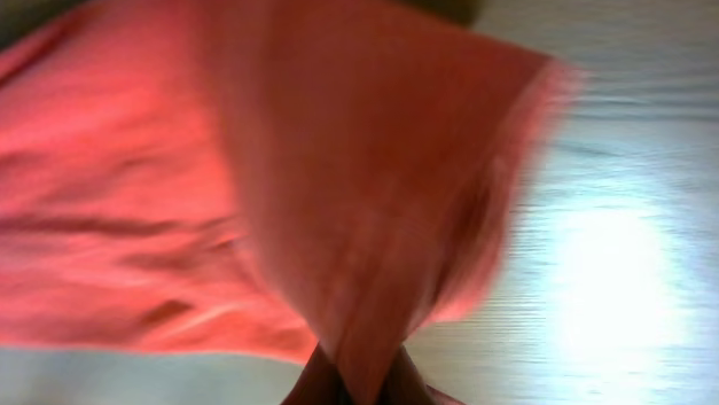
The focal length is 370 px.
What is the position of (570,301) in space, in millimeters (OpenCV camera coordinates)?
(95, 44, 166)

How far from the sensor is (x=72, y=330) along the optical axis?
0.242 metres

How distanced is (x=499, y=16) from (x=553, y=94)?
0.031m

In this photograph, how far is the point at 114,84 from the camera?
14.8 cm

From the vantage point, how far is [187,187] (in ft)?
0.565

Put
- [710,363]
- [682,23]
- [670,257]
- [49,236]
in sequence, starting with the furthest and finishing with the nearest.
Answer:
1. [49,236]
2. [710,363]
3. [670,257]
4. [682,23]

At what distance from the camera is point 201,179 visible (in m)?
0.168

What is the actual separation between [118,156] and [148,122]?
0.094ft

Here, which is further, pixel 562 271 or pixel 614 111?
pixel 562 271

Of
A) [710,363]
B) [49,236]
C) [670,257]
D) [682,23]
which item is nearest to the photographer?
[682,23]

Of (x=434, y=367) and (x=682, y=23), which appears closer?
(x=682, y=23)

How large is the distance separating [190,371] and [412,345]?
15.2cm

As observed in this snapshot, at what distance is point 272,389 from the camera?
23.7cm

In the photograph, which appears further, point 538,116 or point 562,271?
point 562,271

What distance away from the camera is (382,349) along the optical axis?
0.243ft

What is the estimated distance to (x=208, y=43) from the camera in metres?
0.135

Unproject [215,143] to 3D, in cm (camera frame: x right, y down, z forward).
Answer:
(-6.1, -2.5, 15.7)

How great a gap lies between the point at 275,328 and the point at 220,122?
11.5 centimetres

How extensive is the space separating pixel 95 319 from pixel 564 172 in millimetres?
273

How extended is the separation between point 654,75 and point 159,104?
0.586 feet

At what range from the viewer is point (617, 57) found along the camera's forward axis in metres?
0.117

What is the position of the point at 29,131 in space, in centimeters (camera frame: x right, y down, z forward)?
(-15.3, -3.3, 17.0)

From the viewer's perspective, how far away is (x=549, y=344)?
0.181 metres
